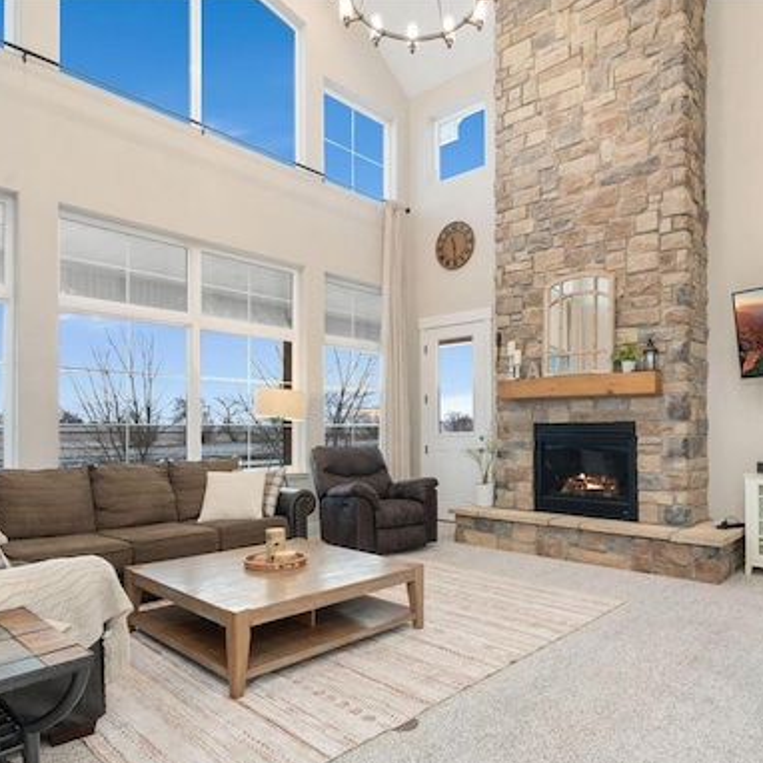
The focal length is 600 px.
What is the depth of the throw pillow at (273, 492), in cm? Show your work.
Edge pixels: (277, 468), (270, 517)
Physical span: about 37.6 cm
Span in pixels = sqrt((277 - 270)^2 + (517 - 468)^2) = 49 px
Distance from the camera = focal length * physical span / span in pixels = 600 * 37.6 / 49 = 460.4 cm
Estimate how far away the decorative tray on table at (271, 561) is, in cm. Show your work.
Edge pixels: (243, 564), (307, 559)
Physical span: about 31.9 cm
Span in pixels = sqrt((307 - 243)^2 + (564 - 559)^2) = 64 px
Distance from the camera = focal length * physical span / span in pixels = 600 * 31.9 / 64 = 299.1 cm
